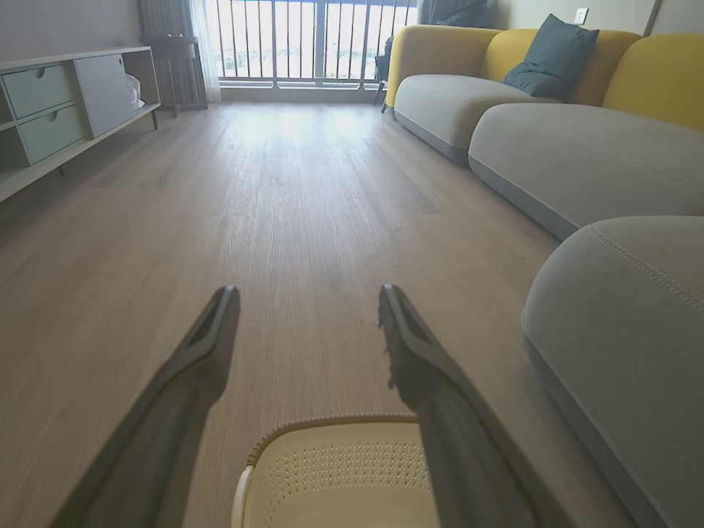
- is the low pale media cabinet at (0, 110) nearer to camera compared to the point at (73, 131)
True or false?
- True
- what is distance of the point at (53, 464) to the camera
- Approximately 52.1cm
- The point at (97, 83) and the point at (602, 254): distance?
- Approximately 183.1cm
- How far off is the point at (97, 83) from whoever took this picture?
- Approximately 138.9cm
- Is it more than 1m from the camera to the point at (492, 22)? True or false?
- True
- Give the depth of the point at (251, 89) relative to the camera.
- Approximately 308.4cm
